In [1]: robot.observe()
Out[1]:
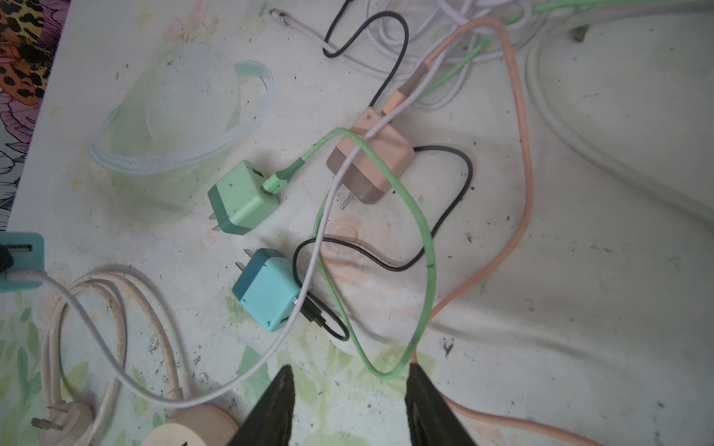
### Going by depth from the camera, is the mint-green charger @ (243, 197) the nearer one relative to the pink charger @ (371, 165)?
no

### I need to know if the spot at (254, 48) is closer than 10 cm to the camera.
no

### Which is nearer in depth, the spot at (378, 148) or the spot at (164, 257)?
the spot at (378, 148)

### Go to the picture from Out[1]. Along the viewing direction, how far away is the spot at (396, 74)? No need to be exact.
19 cm

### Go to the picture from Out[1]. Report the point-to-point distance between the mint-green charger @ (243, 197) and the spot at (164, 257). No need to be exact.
13 cm

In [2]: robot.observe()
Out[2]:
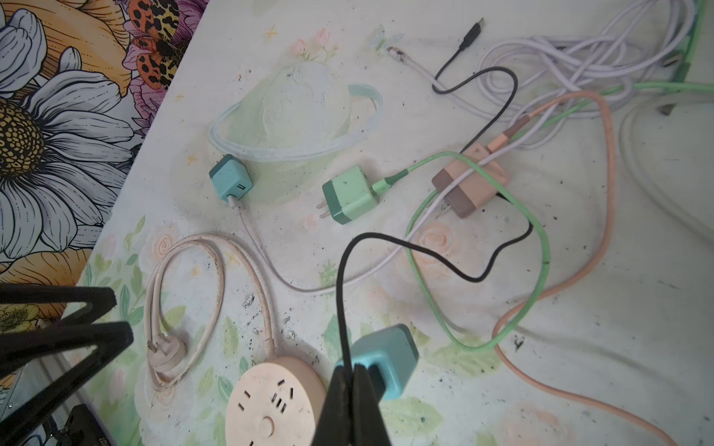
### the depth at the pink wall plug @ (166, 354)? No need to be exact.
30 cm

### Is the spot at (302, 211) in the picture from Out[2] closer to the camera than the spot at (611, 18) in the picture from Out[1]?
no

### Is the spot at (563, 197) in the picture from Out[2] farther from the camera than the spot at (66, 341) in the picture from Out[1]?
no

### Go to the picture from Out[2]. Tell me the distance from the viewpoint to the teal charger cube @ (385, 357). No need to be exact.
14 cm

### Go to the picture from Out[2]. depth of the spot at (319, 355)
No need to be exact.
25 cm

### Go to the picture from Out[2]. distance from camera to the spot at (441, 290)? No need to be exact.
22 cm

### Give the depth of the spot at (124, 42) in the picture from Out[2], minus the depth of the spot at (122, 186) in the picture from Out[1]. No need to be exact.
15 cm

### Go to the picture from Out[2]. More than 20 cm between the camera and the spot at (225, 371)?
yes

